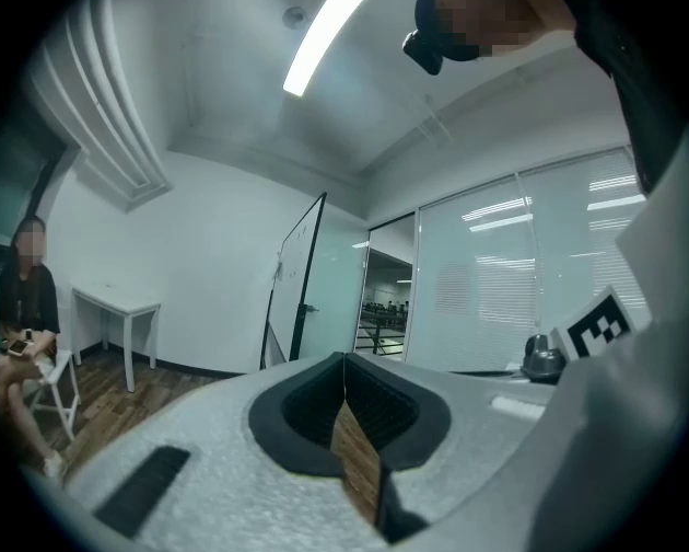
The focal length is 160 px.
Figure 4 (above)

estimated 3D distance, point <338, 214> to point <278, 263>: 1.16 m
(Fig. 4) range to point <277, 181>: 2.00 m
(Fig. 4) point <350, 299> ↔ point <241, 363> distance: 1.66 m
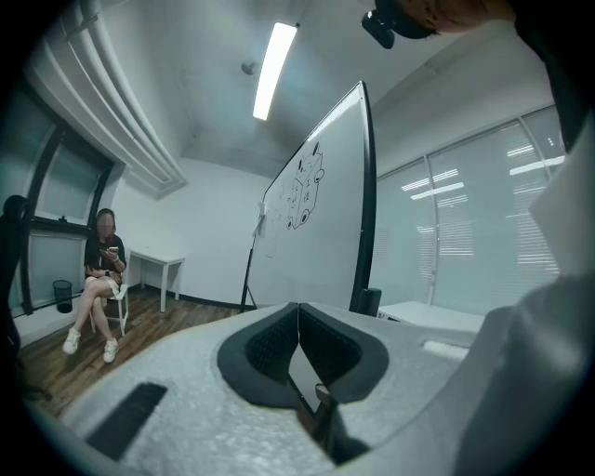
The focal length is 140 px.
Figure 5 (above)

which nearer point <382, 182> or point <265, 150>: point <382, 182>
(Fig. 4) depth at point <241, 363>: 1.65 m
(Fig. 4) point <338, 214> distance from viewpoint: 2.39 m
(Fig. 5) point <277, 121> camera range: 2.26 m
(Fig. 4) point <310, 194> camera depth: 2.23 m
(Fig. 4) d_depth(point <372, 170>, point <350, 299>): 0.39 m
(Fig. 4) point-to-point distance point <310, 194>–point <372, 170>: 1.42 m
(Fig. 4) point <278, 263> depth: 1.92 m
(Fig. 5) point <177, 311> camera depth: 1.54 m
